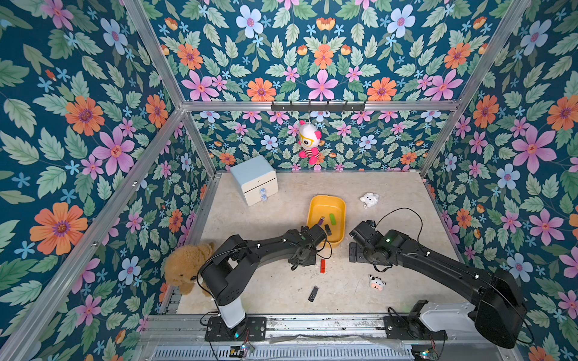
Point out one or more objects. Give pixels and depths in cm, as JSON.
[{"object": "black hook rail", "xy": [291, 107], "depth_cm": 93.6}, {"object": "small cow figurine", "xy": [376, 282], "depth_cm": 82.6}, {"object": "white plush sheep toy", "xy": [370, 200], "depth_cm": 106.5}, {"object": "pink white doll toy", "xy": [310, 136], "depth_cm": 98.3}, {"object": "black swivel usb flash drive", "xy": [312, 297], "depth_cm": 81.1}]
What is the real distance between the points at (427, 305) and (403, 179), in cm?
70.5
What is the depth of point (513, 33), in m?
0.731
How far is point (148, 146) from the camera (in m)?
0.773
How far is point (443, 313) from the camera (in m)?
0.566
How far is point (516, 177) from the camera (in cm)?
72.4
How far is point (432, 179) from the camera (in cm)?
118.4
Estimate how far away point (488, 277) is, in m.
0.441
